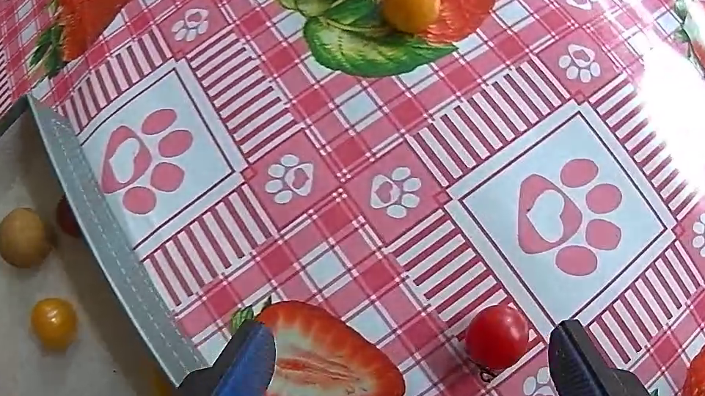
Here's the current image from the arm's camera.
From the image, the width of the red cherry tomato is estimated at 23 millimetres.
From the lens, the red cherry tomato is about 143 millimetres away.
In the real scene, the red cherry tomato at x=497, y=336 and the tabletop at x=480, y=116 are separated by 84 millimetres, point to point.
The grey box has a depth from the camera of 159 millimetres.
